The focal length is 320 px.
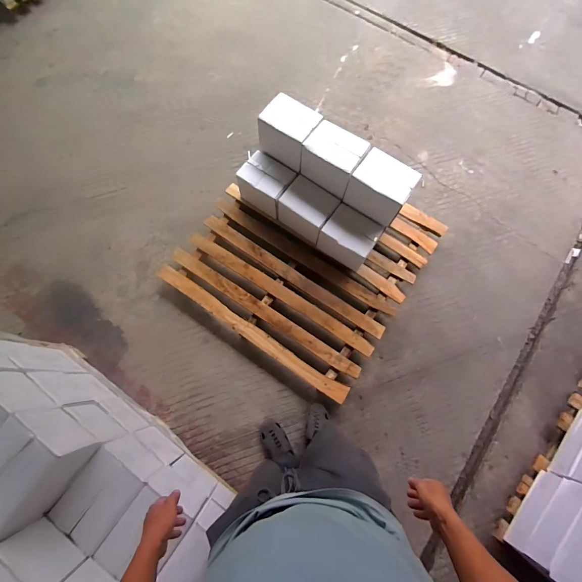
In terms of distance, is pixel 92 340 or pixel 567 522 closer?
pixel 567 522

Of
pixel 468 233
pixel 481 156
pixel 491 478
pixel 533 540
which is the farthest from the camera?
pixel 481 156

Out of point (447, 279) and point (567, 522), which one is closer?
point (567, 522)

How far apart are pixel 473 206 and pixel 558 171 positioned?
0.634m

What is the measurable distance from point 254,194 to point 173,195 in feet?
1.670

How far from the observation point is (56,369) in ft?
3.913

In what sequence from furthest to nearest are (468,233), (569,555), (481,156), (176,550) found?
1. (481,156)
2. (468,233)
3. (569,555)
4. (176,550)

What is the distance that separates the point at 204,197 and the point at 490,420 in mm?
1828

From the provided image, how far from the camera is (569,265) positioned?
1714mm

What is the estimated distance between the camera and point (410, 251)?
1.530 meters

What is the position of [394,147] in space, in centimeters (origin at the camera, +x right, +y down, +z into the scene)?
(61.0, -84.4, 185.3)

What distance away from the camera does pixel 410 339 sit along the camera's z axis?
151.8 centimetres

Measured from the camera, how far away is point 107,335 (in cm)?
151.1

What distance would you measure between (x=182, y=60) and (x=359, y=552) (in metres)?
2.547

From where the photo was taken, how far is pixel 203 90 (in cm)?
189.4

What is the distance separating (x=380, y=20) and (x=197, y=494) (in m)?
2.922

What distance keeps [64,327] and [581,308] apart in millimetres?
2583

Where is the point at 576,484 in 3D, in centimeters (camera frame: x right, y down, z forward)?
(106.3, 72.0, 117.6)

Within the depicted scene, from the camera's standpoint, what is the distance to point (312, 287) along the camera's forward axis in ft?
4.841

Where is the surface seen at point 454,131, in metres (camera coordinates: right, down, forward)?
(0.970, -0.946, 1.873)

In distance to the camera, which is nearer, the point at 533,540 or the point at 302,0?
the point at 533,540

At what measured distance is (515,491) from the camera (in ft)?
4.317

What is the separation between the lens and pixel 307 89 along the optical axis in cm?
195.4
